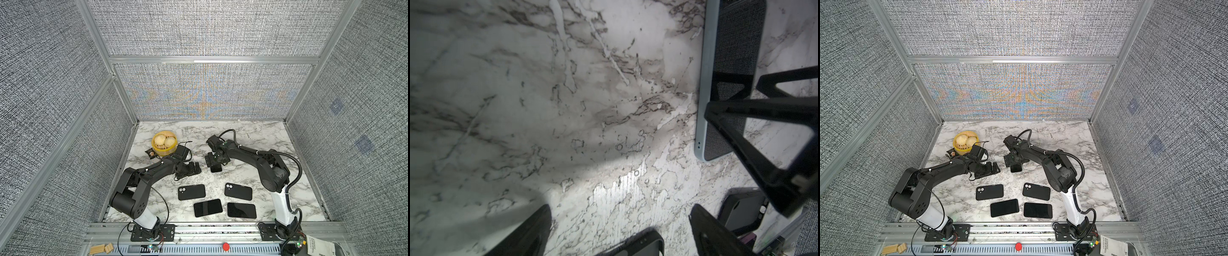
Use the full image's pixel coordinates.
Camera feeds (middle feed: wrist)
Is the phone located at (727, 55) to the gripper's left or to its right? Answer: right
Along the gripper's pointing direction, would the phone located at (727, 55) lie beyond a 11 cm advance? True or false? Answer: false
